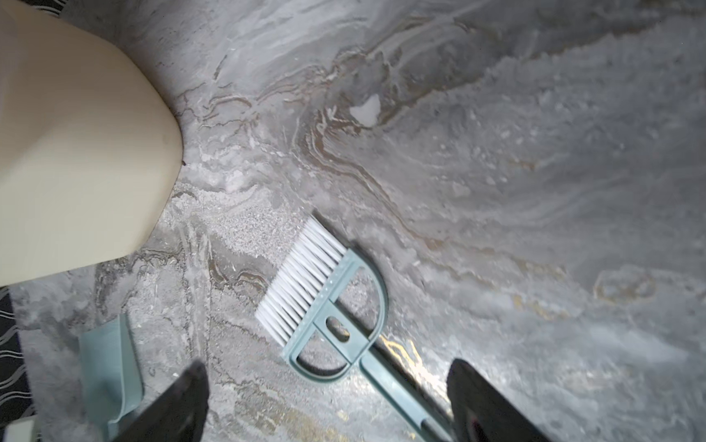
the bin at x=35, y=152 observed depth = 15.4 centimetres.
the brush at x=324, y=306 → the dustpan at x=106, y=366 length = 38.5 centimetres.
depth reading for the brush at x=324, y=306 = 20.6 centimetres.
